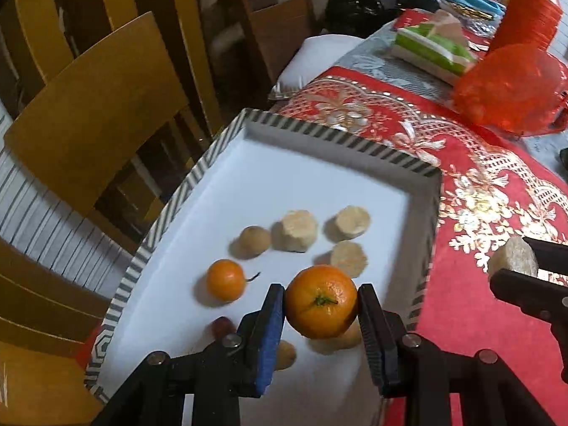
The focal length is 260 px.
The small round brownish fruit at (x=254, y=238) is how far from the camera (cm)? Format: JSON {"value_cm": 20.6}
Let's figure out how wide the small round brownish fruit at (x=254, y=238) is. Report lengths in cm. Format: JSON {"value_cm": 2.5}
